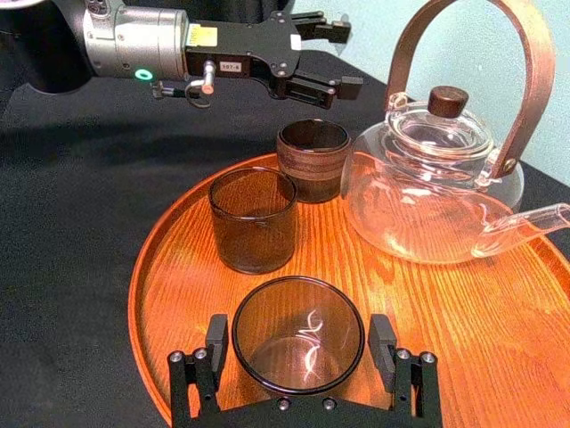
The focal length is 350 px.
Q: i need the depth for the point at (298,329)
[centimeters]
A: 22.4
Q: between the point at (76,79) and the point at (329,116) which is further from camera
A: point at (329,116)
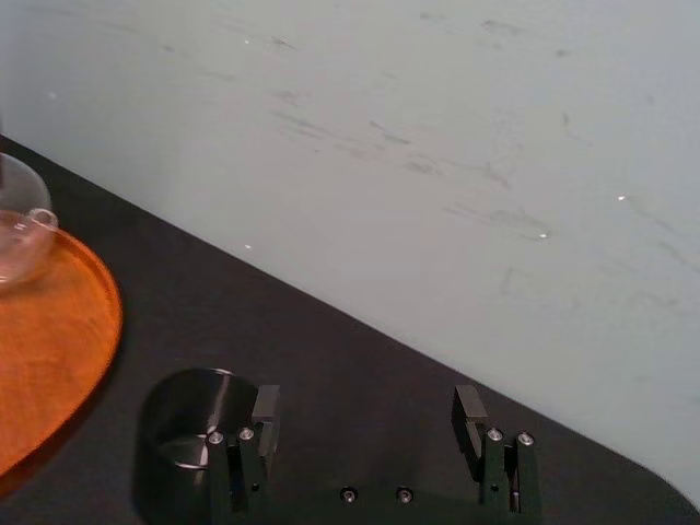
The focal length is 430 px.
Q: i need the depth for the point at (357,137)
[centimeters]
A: 38.2
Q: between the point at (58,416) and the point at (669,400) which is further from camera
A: point at (669,400)
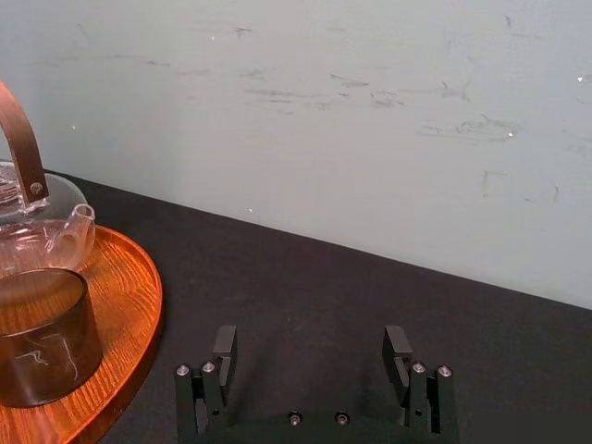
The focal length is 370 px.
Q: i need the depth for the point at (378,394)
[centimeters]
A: 25.2
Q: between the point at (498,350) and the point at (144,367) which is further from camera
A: point at (498,350)
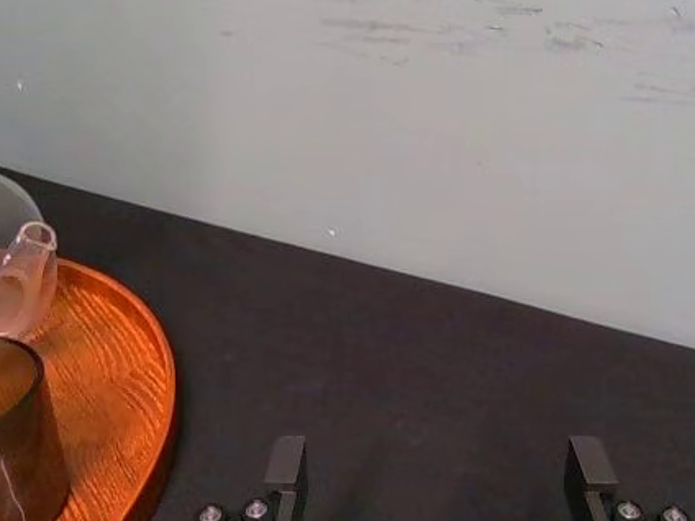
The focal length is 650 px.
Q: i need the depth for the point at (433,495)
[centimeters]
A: 27.3
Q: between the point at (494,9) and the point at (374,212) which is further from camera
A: point at (374,212)
